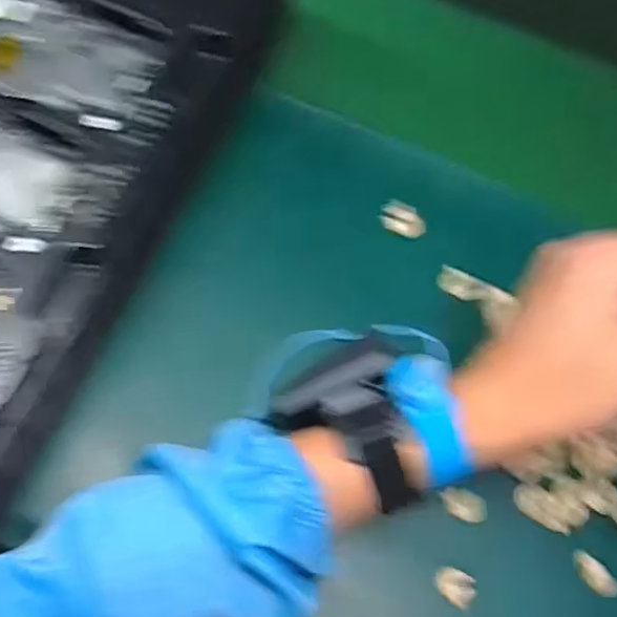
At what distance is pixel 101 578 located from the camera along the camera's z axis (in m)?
0.270

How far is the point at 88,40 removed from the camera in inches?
15.67

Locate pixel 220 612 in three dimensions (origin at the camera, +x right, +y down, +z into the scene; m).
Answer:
(-0.044, 0.154, 0.299)

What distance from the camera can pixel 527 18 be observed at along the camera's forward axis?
0.789m

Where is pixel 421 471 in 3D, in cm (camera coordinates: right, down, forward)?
(5.2, 8.2, 32.1)

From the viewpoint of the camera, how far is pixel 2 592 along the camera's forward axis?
268mm

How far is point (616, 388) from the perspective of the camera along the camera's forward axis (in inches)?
12.42

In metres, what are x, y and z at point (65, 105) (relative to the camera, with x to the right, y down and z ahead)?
(-0.140, -0.109, 0.376)

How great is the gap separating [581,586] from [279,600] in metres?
0.193

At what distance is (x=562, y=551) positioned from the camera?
1.316 ft

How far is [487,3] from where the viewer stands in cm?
79.3

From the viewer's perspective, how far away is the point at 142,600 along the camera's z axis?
274 millimetres

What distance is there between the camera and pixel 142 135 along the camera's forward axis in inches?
14.78
